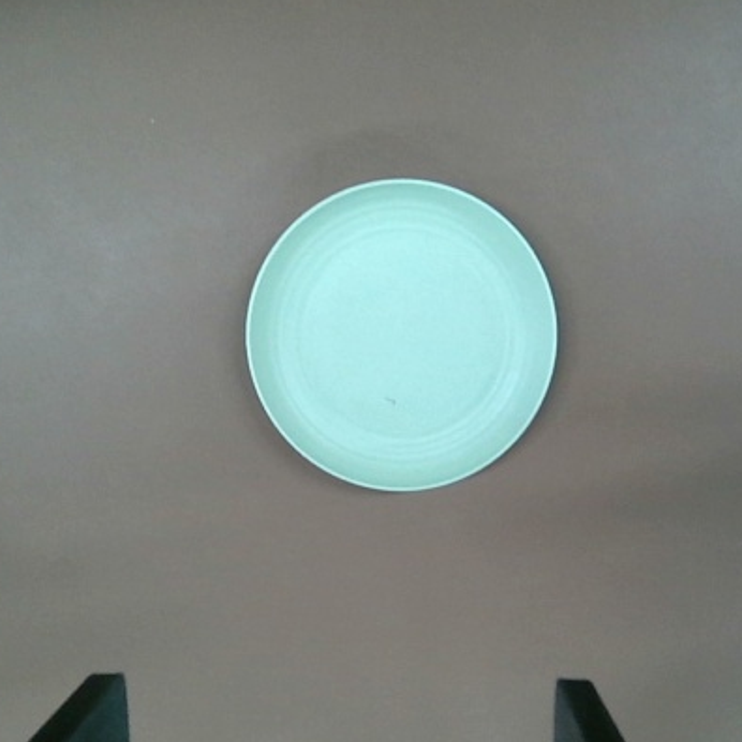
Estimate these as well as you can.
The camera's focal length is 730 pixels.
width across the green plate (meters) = 0.226
